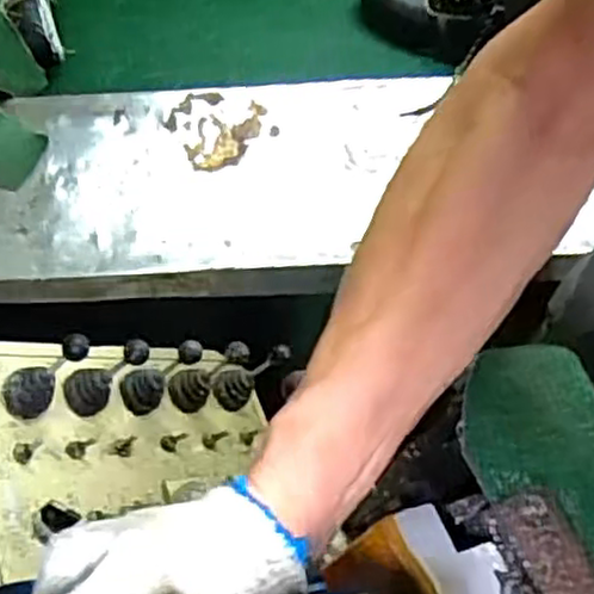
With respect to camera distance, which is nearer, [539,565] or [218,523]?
[218,523]

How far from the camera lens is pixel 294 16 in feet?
3.47

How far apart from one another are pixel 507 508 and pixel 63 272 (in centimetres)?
52.9

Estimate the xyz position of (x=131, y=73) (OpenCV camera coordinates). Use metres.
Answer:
(-0.202, -0.273, 1.001)

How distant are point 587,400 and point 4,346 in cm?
44.7

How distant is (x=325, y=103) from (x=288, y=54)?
0.15 metres

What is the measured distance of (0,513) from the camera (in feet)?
2.02

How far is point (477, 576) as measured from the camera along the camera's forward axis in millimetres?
396

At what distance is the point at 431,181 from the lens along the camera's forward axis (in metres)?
0.40

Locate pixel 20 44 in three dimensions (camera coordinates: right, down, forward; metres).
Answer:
(-0.309, -0.282, 0.907)

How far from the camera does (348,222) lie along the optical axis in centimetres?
87.0

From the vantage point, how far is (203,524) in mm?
349

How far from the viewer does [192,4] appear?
41.18 inches

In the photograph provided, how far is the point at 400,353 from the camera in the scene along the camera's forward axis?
38.7 centimetres

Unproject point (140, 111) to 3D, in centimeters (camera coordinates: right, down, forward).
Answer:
(-17.3, -20.3, 90.3)

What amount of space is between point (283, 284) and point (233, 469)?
18.9cm

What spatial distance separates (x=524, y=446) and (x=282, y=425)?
0.14 metres

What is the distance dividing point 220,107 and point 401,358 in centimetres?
58.2

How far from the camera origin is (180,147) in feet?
2.91
